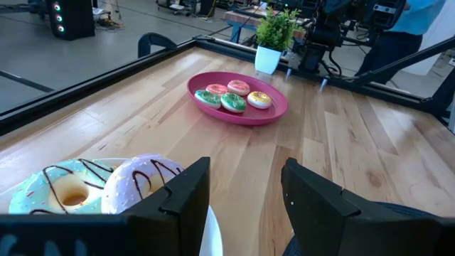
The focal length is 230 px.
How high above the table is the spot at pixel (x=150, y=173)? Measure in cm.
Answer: 9.3 centimeters
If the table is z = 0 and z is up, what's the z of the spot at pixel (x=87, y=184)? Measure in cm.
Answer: 6.3 centimeters
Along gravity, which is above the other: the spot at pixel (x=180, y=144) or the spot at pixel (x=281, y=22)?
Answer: The spot at pixel (x=281, y=22)
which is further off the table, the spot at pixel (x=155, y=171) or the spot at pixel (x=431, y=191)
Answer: The spot at pixel (x=155, y=171)
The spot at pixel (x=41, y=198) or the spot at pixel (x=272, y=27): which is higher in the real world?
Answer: The spot at pixel (x=272, y=27)
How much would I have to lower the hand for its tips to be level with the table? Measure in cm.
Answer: 13.2 centimeters
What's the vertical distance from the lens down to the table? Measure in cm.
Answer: 20.5 centimeters
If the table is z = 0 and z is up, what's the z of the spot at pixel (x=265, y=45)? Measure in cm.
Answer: 7.5 centimeters
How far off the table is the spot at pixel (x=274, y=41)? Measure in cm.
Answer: 9.0 centimeters
